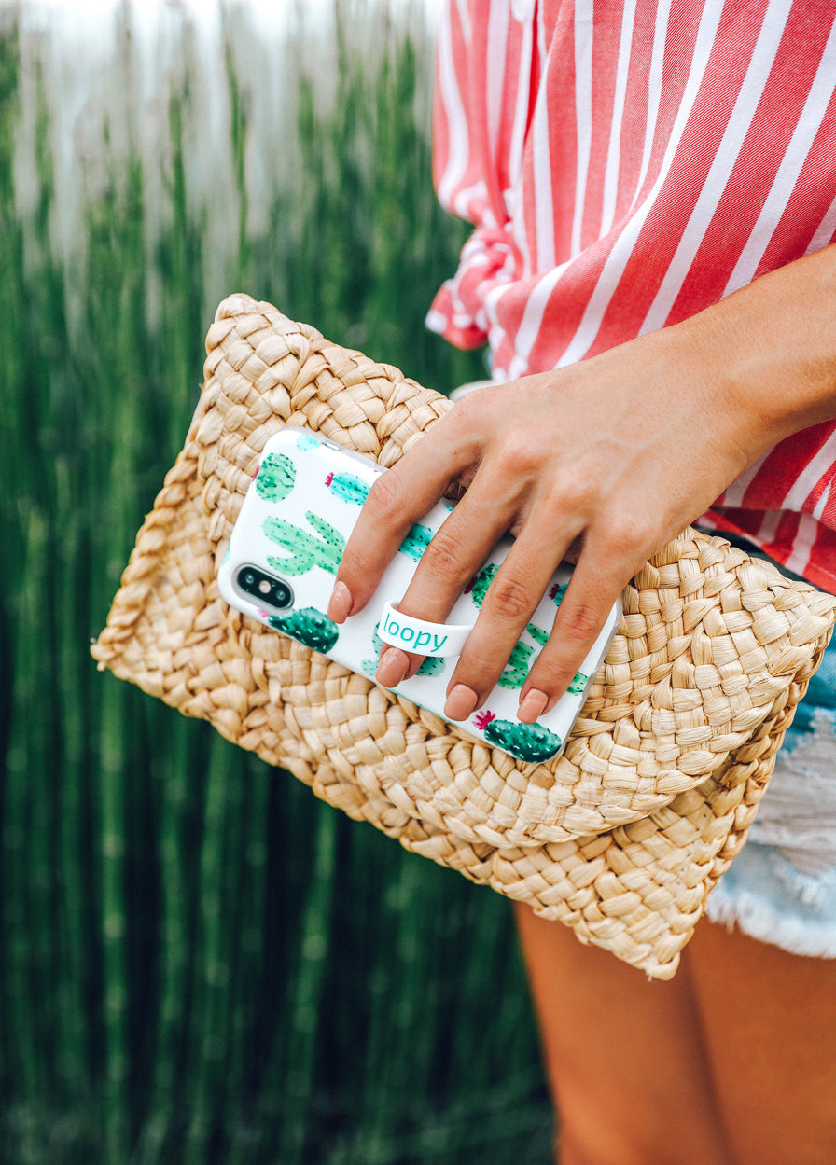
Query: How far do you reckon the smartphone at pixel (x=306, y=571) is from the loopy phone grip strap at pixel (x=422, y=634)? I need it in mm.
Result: ~65 millimeters.
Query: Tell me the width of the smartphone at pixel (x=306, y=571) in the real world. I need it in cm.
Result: ~7.1 centimeters.
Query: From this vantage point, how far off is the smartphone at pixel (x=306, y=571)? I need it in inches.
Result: ~16.5 inches.
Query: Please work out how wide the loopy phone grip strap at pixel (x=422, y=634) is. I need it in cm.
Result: ~1.2 centimeters.
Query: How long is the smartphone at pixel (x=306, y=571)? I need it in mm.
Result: ~146 millimeters.
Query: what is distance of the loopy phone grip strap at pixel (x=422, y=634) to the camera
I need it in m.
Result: ~0.375 meters.
